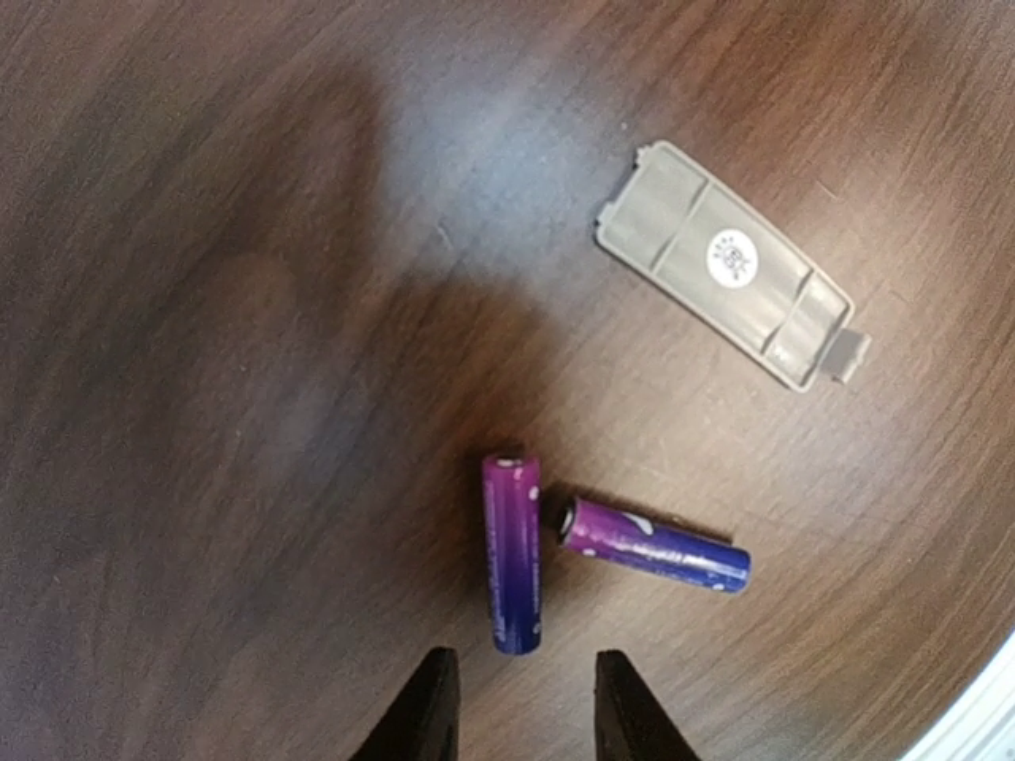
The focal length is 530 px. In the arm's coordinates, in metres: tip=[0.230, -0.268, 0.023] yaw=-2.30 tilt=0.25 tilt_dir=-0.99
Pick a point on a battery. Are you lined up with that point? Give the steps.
Battery: pixel (509, 476)
Spot straight below the gripper: (524, 643)
Offset right in the image ~ -0.002 m
Offset up in the image ~ 0.037 m
Image right, in the arm's axes = (cos(yaw), sin(yaw)) = (cos(-2.30), sin(-2.30)) = (-0.666, -0.746)
Image up, in the arm's axes = (-sin(yaw), cos(yaw)) = (0.746, -0.666)
Move = offset right * image right + offset up * image up = -0.002 * (-0.666, -0.746) + 0.037 * (0.746, -0.666) = (0.029, -0.023) m
New position = tip + move = (0.230, -0.268) + (0.029, -0.023) = (0.259, -0.291) m
Length of the move = sqrt(0.029**2 + (-0.023)**2) = 0.037 m
Lined up (within 0.02 m)? 0.037 >= 0.02, so no
